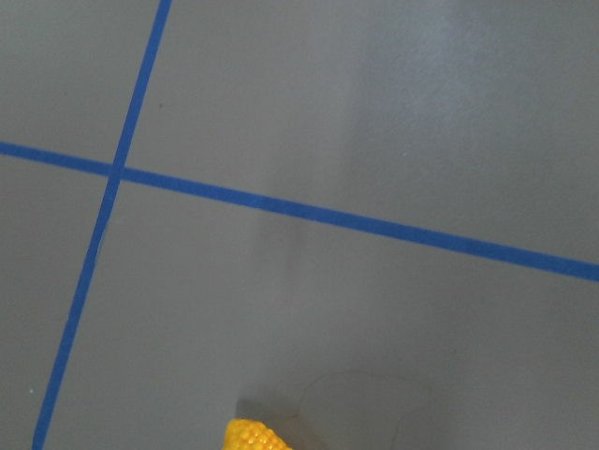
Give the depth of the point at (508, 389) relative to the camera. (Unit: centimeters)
25.8 cm
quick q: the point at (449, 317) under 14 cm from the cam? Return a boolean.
false
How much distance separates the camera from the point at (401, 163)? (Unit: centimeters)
28.7 cm
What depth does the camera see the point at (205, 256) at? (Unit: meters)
0.303 m
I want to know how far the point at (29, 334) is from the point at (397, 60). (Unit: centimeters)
33.2 cm
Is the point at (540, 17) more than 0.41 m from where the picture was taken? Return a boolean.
false
